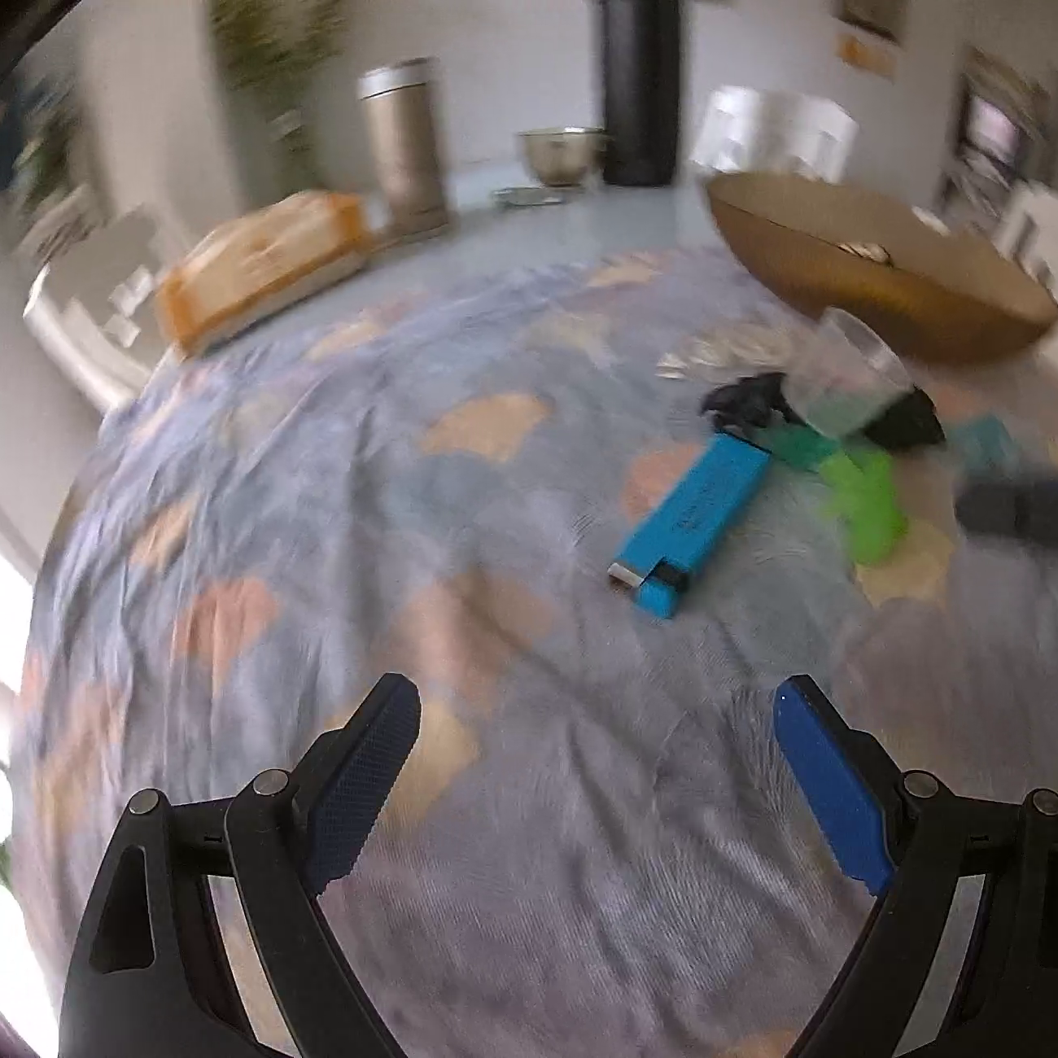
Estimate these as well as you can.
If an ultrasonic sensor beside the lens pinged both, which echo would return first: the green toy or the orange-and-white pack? The green toy.
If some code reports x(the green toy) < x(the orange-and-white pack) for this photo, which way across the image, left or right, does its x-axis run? Left.
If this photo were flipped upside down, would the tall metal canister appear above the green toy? No.
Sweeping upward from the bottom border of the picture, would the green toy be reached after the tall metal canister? No.
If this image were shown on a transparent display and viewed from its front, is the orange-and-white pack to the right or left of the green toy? Left.
